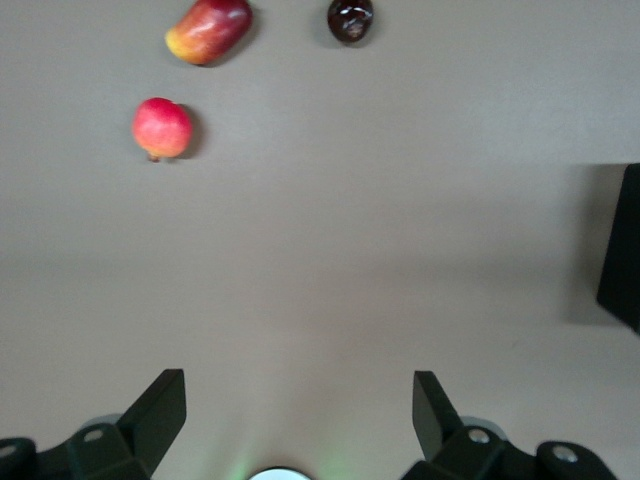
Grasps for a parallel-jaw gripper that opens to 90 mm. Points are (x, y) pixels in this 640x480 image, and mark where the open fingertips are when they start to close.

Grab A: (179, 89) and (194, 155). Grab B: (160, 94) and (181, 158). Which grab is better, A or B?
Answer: B

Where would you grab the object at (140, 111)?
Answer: [[163, 162], [167, 96]]

